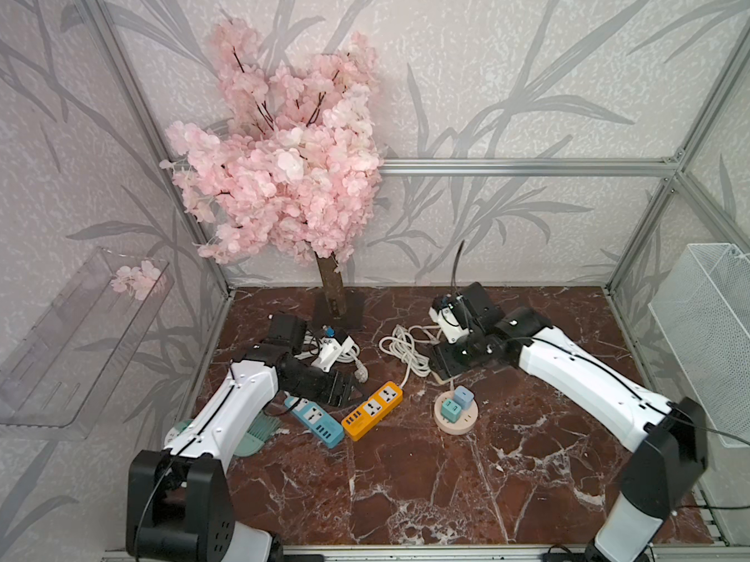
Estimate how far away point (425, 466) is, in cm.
88.8
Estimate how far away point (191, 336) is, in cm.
110.1
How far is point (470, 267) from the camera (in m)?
1.23
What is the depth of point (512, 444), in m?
0.92
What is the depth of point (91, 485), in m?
0.75
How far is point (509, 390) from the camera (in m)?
1.01
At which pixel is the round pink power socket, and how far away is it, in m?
(468, 419), 0.928 m
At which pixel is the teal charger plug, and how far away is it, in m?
(449, 411), 0.894 m
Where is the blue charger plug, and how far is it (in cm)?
(463, 398), 92.2 cm
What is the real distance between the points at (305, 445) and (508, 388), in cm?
50.6
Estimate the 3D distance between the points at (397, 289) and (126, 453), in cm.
76.6
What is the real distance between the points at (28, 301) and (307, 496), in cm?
58.9
